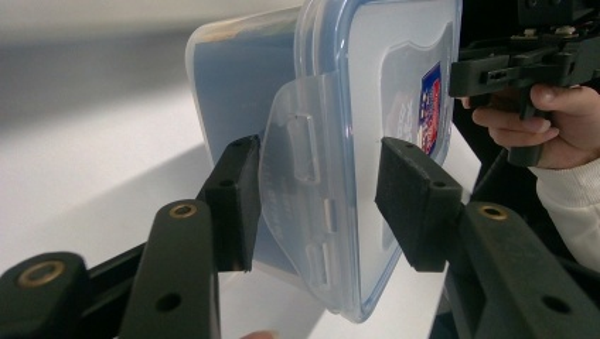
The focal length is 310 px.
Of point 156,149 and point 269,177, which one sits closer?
point 269,177

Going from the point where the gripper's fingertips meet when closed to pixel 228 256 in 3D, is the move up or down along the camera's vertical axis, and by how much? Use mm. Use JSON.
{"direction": "down", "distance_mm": 28}

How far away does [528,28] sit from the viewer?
26.7 centimetres

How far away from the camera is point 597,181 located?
278 millimetres

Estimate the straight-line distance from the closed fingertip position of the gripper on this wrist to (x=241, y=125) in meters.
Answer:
0.035

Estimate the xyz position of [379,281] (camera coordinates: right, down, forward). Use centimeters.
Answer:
(4.5, 6.4, 17.4)

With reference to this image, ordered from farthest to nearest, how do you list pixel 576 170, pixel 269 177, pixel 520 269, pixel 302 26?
1. pixel 576 170
2. pixel 269 177
3. pixel 302 26
4. pixel 520 269

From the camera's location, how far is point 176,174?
175 millimetres

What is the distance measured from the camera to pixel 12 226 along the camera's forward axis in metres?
0.122

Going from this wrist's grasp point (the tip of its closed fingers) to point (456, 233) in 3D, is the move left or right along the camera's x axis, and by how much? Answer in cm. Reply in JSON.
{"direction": "right", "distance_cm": 3.6}

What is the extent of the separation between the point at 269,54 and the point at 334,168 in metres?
0.043

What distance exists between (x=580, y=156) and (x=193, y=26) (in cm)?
34.2

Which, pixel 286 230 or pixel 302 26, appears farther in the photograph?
pixel 286 230

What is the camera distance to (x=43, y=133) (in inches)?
5.60

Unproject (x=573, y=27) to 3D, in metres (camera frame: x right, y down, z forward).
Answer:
(0.215, -0.112, 0.240)

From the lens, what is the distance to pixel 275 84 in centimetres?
10.3

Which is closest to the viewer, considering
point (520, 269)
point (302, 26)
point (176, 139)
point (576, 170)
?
point (520, 269)

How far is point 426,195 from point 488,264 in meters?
0.024

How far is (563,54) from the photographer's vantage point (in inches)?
7.85

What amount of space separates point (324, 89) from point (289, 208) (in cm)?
4.8

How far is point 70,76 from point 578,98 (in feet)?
1.071

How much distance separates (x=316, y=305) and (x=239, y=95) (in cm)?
14.4

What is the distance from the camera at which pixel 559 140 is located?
0.263m

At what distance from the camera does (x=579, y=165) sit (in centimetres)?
27.4

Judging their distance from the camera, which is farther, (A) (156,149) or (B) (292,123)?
(A) (156,149)

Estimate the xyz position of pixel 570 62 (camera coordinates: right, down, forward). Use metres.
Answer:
(0.177, -0.070, 0.199)

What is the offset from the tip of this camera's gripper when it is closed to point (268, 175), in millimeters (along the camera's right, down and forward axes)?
(-17, 7, 9)
